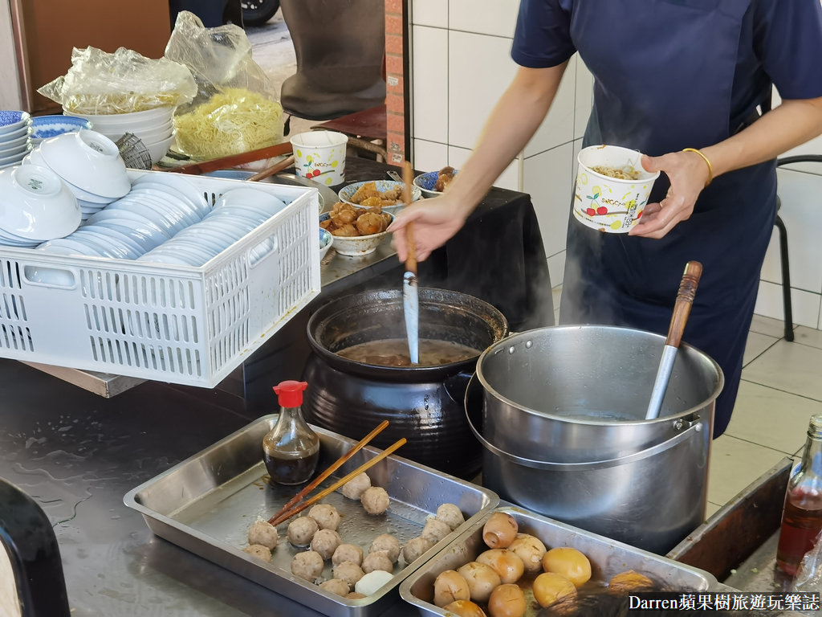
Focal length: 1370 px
1. width of the black clay pot at pixel 400,387, in centimetres?
About 23 centimetres.
2. I need to know which is nearer the camera, the clear plastic bag at pixel 119,83 or the large stainless steel pot at pixel 590,392.
The large stainless steel pot.
3. How far from the black clay pot at pixel 400,387 is the wooden chopstick at pixel 338,483, in centimetres?
About 15 centimetres.
4. the white ceramic bowl at pixel 128,117 or the black clay pot at pixel 400,387 nearer to camera
The black clay pot.
